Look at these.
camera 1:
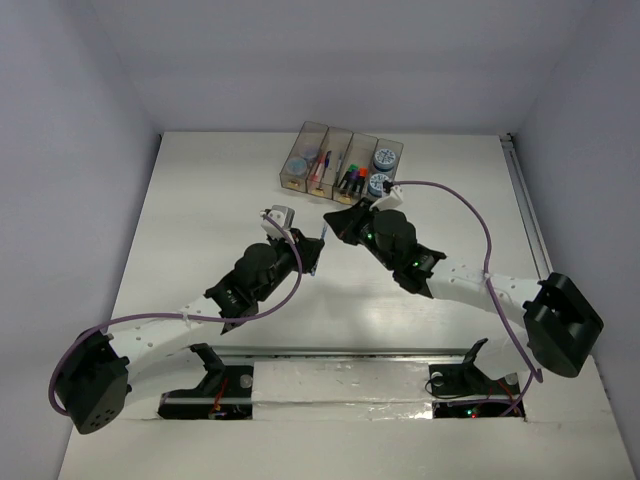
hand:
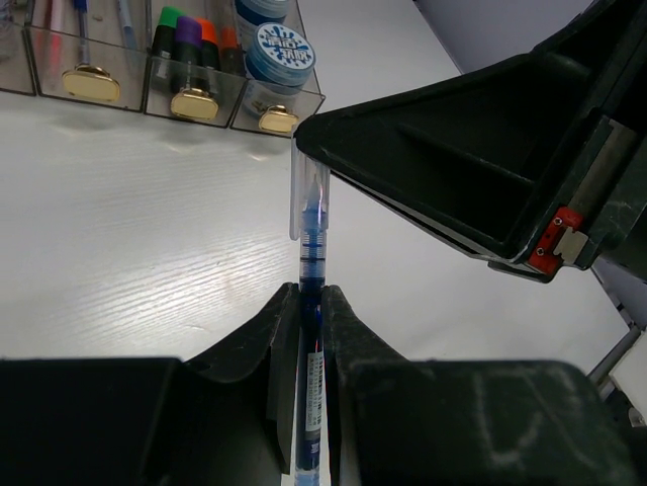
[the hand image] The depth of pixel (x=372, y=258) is 40.8 centimeters.
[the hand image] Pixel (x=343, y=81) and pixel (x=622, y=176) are 45.9 centimeters apart.
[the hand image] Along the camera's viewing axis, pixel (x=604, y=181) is 11.8 centimeters out.
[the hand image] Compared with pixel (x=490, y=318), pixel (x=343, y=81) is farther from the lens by 7.2 centimeters.
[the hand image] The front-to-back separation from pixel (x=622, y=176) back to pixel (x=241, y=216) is 24.7 centimeters.
